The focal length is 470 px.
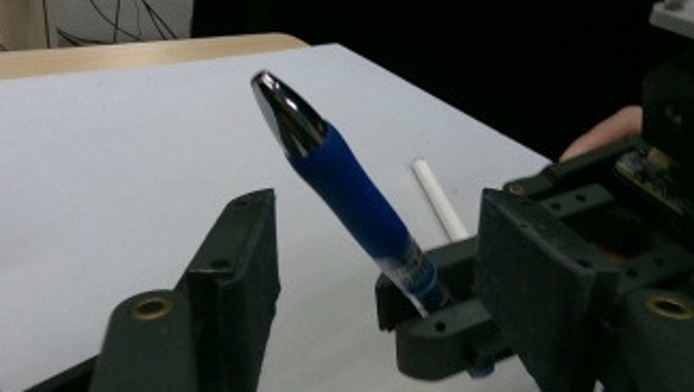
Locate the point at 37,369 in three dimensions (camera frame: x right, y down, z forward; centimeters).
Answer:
(-12.4, 6.9, 18.3)

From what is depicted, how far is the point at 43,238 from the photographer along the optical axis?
235 mm

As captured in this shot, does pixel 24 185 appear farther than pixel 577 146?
Yes

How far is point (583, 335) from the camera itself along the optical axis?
0.07 meters

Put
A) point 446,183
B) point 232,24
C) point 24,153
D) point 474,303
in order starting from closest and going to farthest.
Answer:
point 474,303
point 24,153
point 446,183
point 232,24

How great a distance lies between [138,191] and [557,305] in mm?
266

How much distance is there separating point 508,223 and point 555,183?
0.10m

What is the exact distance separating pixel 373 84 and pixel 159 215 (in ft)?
1.08

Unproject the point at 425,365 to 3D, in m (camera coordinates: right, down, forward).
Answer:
(0.022, 0.048, 0.131)

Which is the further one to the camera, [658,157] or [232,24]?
[232,24]

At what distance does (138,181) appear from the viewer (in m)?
0.29

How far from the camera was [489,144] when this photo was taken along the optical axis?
0.49 meters

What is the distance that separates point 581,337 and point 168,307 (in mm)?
64

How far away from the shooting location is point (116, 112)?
34.7 cm

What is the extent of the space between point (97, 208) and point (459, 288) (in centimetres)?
21.1

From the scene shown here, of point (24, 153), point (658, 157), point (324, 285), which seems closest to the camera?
point (658, 157)

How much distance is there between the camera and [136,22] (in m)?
1.79

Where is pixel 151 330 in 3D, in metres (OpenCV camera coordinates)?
(-0.027, 0.019, 0.065)

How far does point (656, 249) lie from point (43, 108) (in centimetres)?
37.1

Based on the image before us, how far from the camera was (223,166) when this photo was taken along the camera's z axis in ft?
1.08

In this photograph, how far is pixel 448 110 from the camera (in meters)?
0.54

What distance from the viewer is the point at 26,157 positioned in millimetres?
282

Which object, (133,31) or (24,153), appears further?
(133,31)
